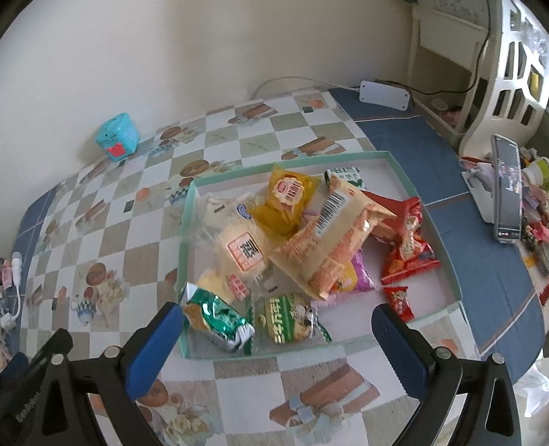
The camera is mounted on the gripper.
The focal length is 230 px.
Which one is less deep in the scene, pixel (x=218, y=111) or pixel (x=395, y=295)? Pixel (x=395, y=295) sits closer.
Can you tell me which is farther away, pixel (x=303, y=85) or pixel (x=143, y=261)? Pixel (x=303, y=85), it's more distant.
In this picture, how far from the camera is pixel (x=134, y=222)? 0.316 m or so.
